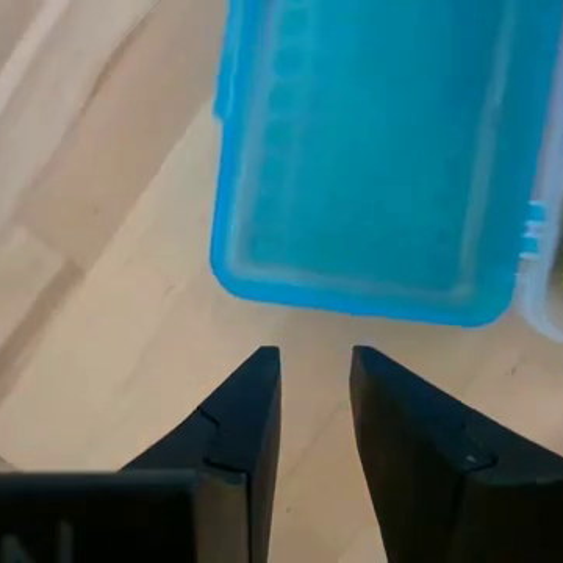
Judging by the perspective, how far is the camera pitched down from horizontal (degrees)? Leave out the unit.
87
